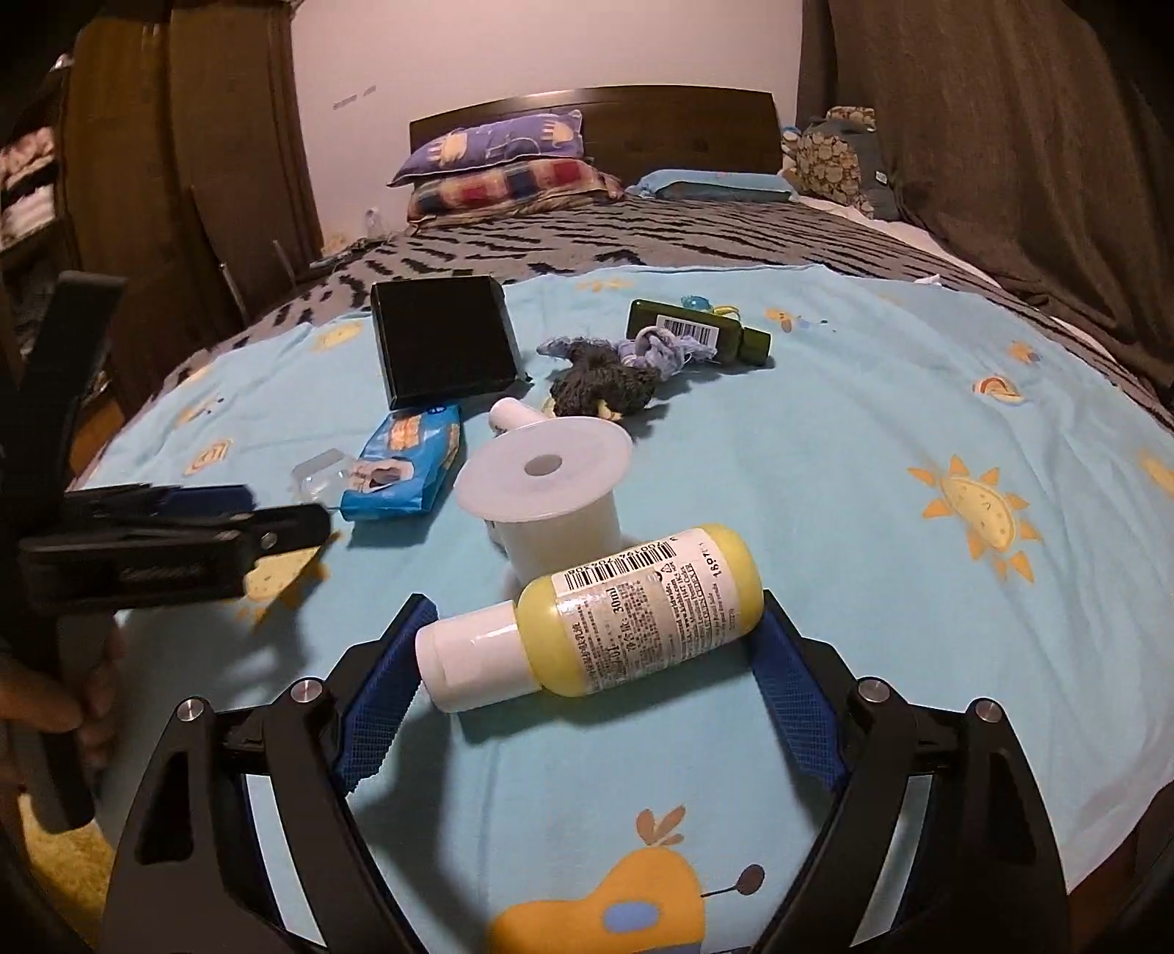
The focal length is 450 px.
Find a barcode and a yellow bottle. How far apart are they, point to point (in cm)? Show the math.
Barcode: pixel (650, 555), depth ≈ 10.3 cm
Yellow bottle: pixel (601, 624), depth ≈ 9.3 cm
Offset in the image plane ≈ 1.8 cm
Depth offset = 10.3 − 9.3 = 1.0 cm
Total distance = √(offset in the image plane² + depth offset²) = √(1.8² + 1.0²) = 2.1 cm
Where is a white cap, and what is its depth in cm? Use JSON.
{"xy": [470, 657], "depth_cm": 9.3}
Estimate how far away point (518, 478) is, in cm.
11.8
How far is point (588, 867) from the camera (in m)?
0.07
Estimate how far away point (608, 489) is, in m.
0.11
